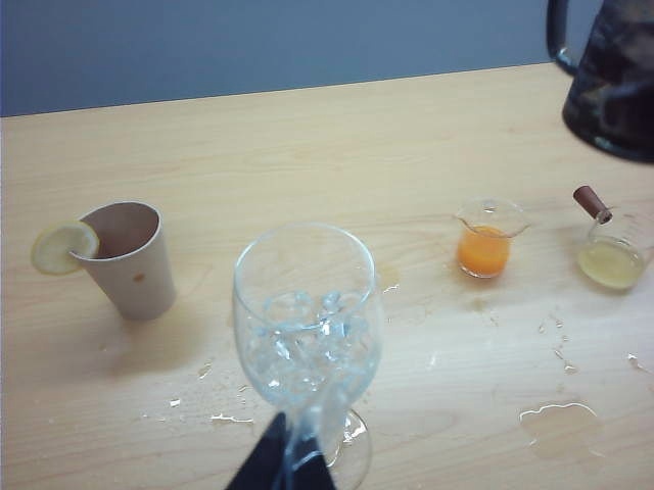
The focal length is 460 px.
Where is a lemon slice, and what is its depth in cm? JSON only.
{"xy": [62, 239], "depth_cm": 36.7}
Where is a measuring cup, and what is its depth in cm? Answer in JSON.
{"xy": [492, 222], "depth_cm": 52.7}
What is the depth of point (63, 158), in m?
0.635
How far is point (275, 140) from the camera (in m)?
0.658
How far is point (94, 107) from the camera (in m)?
0.732
